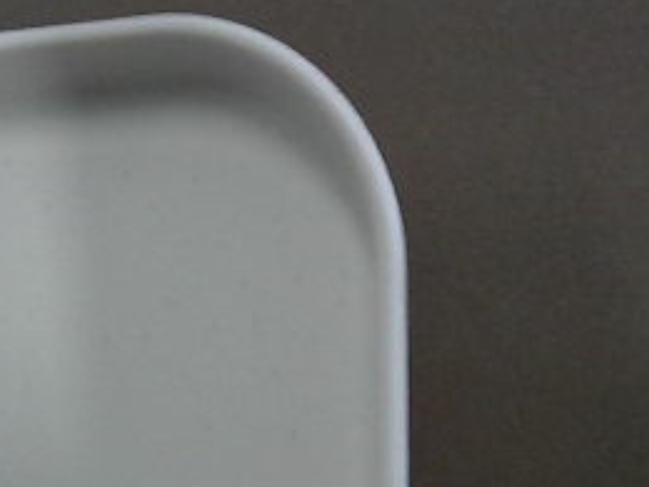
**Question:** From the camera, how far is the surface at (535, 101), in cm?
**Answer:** 18.7 cm

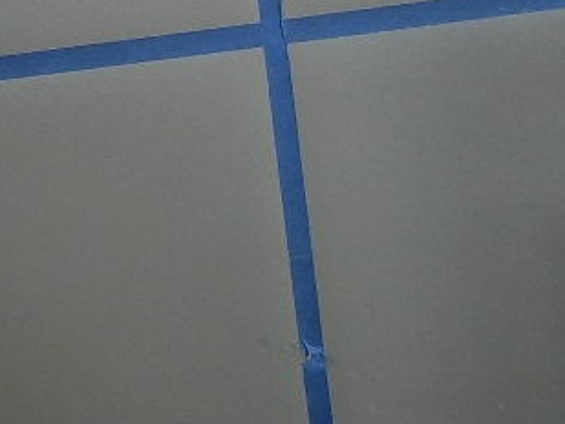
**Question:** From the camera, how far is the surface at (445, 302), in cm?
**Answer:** 36.7 cm

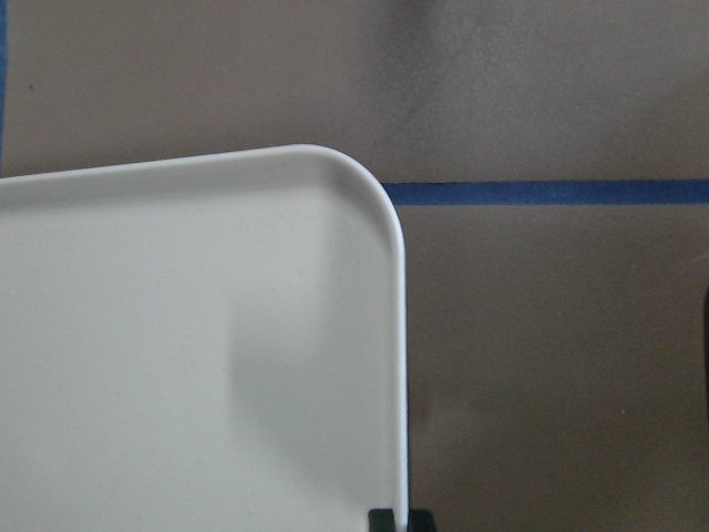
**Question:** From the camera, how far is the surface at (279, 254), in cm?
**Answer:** 21.6 cm

